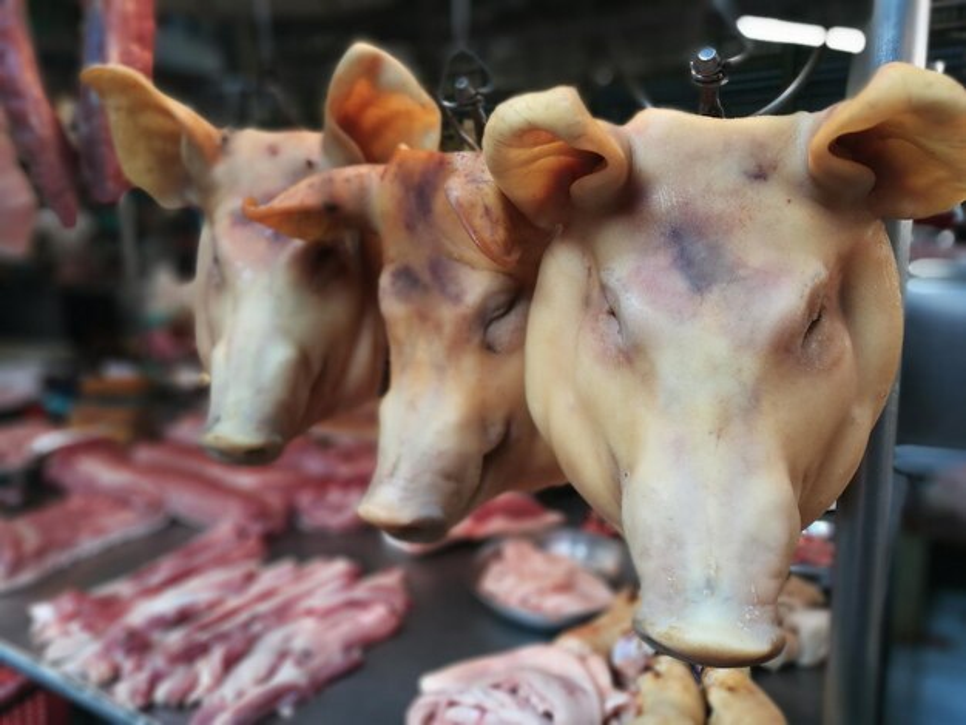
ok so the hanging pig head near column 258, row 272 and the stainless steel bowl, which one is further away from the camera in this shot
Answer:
It would be the stainless steel bowl.
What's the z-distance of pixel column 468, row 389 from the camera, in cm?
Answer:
88.9 centimetres or so.
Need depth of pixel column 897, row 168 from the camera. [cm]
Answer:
77.2 centimetres.
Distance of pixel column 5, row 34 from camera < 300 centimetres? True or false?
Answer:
True
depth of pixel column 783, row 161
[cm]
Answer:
78.0 centimetres or so.
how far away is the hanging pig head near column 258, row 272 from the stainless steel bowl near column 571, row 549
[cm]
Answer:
About 86.3 centimetres.
